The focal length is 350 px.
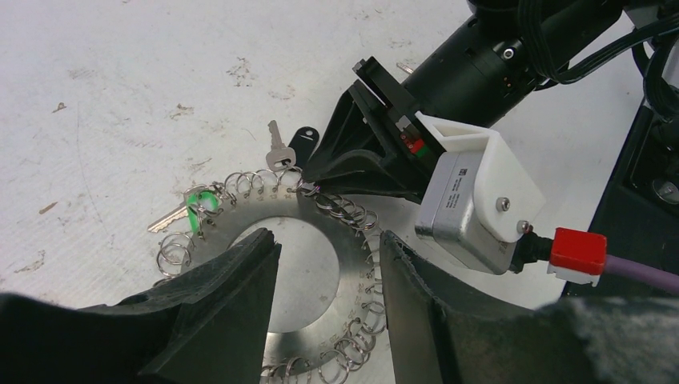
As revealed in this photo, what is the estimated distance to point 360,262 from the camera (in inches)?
10.59

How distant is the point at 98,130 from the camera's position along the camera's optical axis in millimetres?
282

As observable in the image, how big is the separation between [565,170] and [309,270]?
28.1 centimetres

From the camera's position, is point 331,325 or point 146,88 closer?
point 331,325

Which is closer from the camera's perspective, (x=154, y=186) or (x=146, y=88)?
(x=154, y=186)

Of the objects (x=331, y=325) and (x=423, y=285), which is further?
(x=331, y=325)

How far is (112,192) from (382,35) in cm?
31.5

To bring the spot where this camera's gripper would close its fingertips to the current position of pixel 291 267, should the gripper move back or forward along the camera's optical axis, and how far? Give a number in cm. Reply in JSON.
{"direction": "forward", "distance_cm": 11.0}

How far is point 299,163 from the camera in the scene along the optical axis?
29.9cm

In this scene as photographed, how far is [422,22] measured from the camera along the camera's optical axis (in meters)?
0.416

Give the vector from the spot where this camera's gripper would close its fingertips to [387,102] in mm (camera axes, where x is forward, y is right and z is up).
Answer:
(59, 35, 73)

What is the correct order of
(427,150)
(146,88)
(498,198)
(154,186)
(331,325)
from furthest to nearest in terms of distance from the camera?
(146,88) → (154,186) → (331,325) → (427,150) → (498,198)

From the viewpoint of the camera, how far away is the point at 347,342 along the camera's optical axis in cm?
24.2

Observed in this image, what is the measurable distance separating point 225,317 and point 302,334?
170 millimetres

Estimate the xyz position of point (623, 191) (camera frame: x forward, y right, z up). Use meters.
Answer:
(0.347, 0.290, 0.005)

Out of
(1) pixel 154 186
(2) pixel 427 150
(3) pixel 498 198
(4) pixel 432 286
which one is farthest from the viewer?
(1) pixel 154 186

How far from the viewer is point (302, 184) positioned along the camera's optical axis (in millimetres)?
291

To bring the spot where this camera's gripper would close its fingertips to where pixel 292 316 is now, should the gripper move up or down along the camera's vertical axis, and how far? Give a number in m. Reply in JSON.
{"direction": "down", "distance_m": 0.068}

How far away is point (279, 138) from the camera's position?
1.009ft

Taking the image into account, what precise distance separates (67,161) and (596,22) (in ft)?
1.178

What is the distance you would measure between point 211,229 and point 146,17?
0.243m

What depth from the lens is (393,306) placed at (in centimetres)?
10.7

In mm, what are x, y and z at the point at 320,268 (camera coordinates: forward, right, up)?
(263, -13, -55)

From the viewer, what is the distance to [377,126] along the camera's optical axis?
0.201 metres

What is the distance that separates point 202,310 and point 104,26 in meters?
0.376

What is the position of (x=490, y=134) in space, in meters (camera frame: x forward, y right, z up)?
(0.133, 0.059, 0.024)

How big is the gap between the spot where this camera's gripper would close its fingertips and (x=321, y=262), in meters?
0.121
